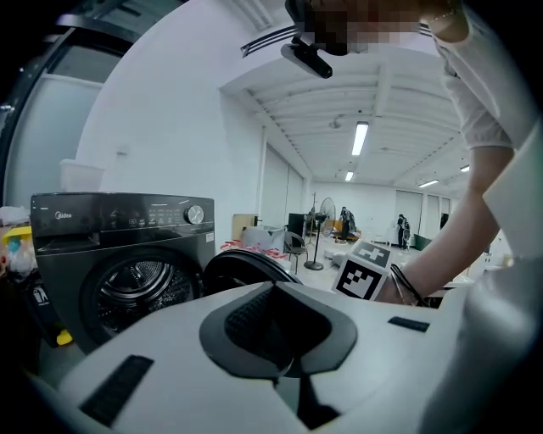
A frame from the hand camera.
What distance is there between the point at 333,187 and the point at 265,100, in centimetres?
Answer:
Roughly 458.5 cm.
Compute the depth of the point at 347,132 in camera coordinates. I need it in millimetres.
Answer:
Looks like 2343 mm.
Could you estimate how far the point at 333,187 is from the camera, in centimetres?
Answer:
Depth: 527.7 cm.
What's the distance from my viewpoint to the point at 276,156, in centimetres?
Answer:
It's 281.0 cm away.
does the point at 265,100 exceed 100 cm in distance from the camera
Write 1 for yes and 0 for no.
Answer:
1
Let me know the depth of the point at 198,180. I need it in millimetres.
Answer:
About 1270 mm.
